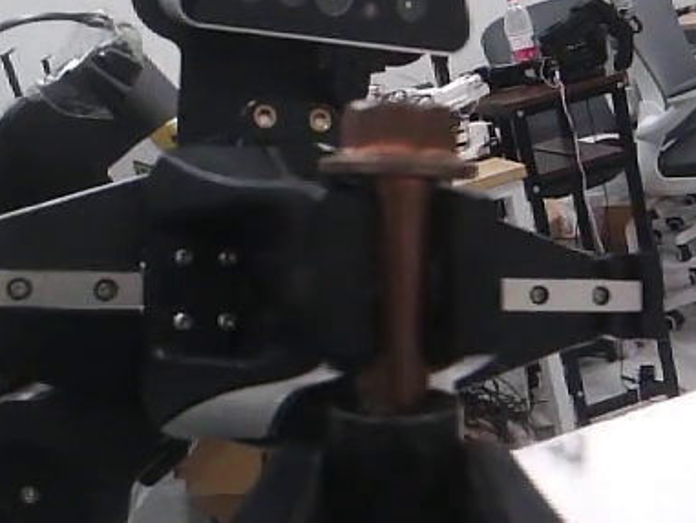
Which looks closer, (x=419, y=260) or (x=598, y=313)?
(x=419, y=260)

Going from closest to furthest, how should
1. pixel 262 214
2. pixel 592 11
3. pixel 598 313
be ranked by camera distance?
pixel 262 214 < pixel 598 313 < pixel 592 11

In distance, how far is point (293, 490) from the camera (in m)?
0.10

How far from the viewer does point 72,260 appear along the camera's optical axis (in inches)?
6.77

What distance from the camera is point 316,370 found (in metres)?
0.13

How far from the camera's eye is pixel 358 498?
0.11m

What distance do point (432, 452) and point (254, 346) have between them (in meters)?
0.06

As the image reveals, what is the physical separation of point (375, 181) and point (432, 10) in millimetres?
122

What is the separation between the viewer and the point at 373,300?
11.1 cm

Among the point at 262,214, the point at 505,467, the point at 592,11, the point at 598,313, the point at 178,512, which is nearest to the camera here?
the point at 505,467

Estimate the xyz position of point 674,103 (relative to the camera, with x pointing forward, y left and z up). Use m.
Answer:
(2.288, -0.849, 0.410)

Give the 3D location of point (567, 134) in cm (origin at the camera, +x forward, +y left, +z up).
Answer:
(204.1, -50.6, 29.3)

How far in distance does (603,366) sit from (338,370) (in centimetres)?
236.4

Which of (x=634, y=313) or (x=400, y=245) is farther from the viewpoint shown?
(x=634, y=313)

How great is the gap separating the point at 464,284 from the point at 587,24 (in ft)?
6.37

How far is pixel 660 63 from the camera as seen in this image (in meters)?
2.31

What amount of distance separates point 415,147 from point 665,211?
3.45 meters

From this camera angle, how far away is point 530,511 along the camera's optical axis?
3.75 inches

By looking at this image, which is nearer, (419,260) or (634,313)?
(419,260)

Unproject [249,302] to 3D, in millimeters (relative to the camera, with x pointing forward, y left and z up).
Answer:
(166, 18, -8)

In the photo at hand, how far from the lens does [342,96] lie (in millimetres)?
216

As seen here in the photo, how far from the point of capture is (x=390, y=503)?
105 millimetres
